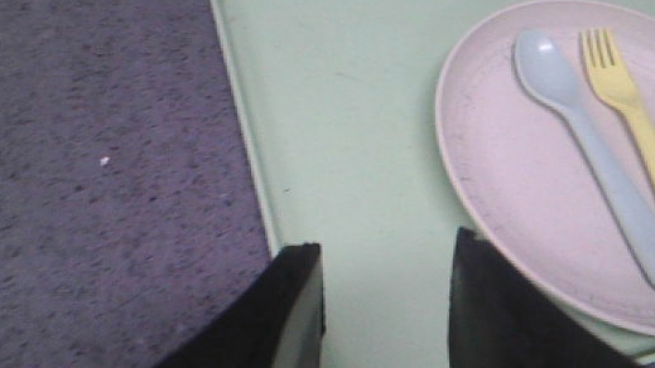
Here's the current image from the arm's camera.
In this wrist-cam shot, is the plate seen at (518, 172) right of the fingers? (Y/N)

Y

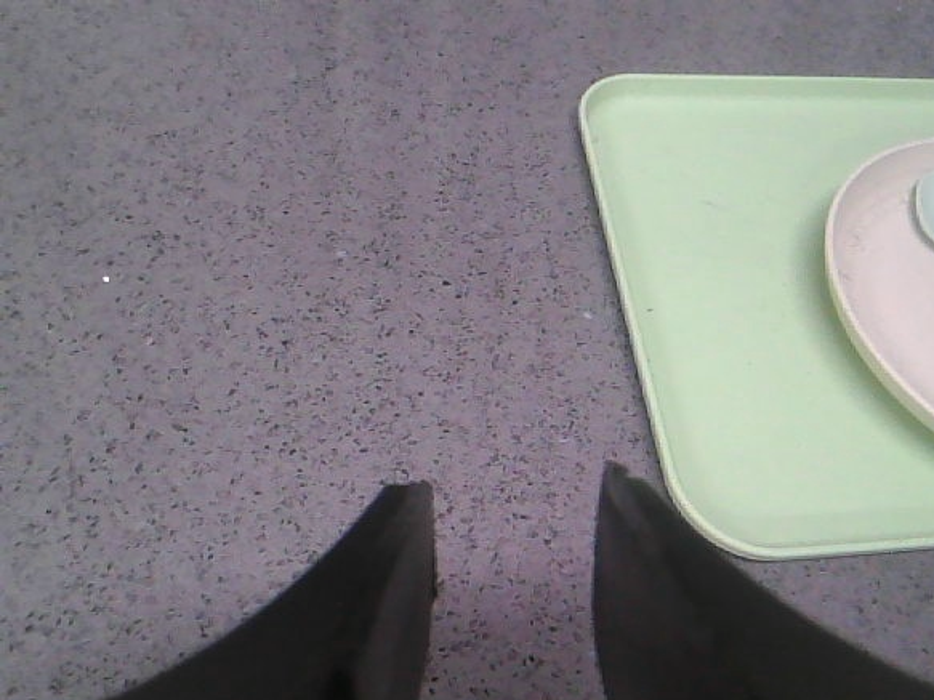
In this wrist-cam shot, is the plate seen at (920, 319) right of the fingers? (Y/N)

Y

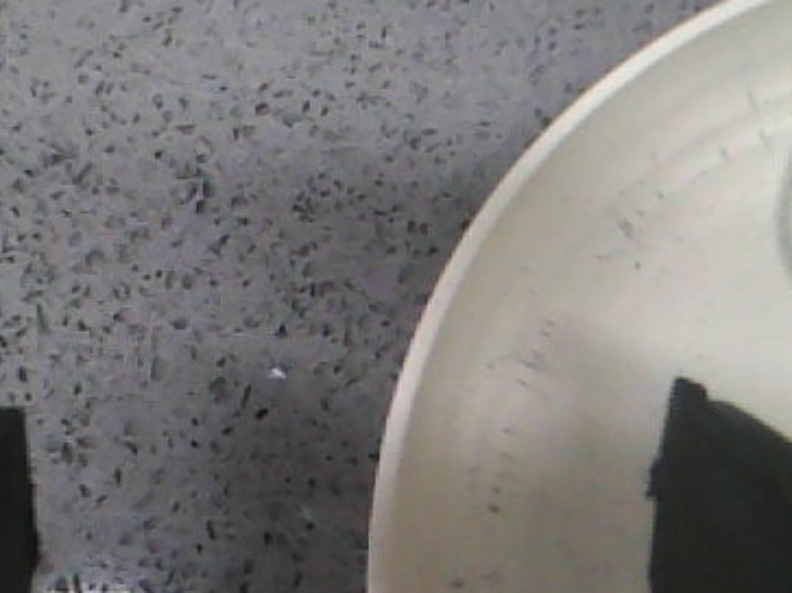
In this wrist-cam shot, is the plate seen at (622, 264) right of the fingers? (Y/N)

Y

